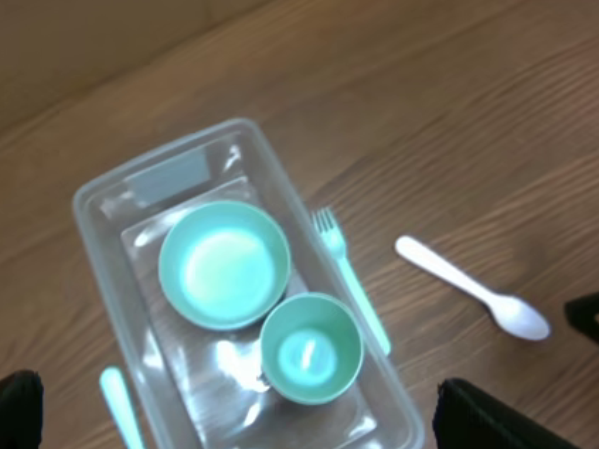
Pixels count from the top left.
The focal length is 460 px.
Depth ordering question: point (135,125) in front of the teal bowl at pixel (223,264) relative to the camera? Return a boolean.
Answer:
false
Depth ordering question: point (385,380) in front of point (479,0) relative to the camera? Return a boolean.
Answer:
true
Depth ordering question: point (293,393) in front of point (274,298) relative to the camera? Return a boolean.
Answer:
true
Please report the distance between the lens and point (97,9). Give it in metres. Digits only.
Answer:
0.470
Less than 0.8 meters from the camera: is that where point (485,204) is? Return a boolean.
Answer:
true
